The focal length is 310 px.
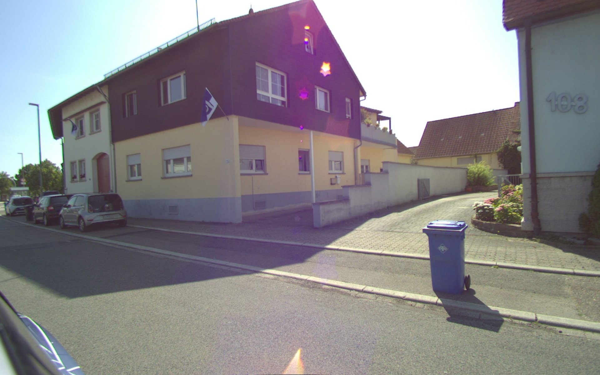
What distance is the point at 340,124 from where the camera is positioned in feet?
60.3

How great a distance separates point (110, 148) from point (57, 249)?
10.3 m

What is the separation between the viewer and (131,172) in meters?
17.1

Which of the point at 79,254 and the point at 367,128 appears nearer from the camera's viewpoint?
the point at 79,254

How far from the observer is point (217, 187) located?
1262 centimetres

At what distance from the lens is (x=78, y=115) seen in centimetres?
2001

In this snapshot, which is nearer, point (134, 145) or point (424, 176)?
point (134, 145)

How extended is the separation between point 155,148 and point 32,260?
844 cm

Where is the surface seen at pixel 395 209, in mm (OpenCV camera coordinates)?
(4496, 1014, 14020)

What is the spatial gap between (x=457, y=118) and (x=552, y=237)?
4290 centimetres

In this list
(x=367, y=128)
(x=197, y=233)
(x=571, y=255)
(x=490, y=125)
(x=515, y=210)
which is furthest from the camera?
(x=490, y=125)

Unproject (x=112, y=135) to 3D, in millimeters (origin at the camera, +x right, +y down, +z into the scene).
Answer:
(-10166, -2737, 17321)

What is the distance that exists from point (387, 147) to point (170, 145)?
662 inches

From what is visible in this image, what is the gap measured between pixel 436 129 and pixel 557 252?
4383 centimetres

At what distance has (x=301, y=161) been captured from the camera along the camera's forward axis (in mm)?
17789

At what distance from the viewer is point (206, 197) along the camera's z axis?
13.0 m

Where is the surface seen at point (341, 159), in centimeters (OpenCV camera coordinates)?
(291, -165, 1959)

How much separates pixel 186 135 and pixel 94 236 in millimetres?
5227

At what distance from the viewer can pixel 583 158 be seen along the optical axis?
6.33 meters

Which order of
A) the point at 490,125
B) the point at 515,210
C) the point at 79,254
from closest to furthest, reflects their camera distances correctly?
the point at 515,210 < the point at 79,254 < the point at 490,125

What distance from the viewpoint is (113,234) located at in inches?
449

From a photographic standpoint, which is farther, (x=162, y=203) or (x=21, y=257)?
(x=162, y=203)

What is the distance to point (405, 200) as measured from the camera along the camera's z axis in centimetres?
1613
